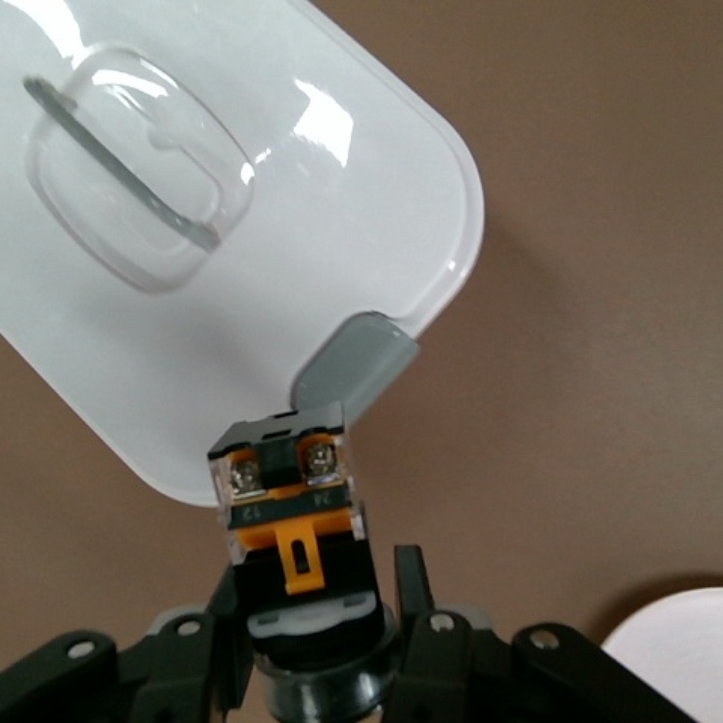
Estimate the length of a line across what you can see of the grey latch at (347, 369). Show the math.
Actual span ≈ 3.5 cm
Edges: (322, 346), (376, 396)
Apparent span = √((376 - 322)² + (396 - 346)²) = 74 px
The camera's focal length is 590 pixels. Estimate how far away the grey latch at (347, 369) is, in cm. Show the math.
Depth = focal length × actual span / apparent span = 590 × 3.5 / 74 = 27.9 cm
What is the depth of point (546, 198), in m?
0.409
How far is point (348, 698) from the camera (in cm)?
11.8
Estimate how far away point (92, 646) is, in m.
0.108
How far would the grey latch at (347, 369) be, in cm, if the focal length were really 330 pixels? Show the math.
Depth = focal length × actual span / apparent span = 330 × 3.5 / 74 = 15.6 cm
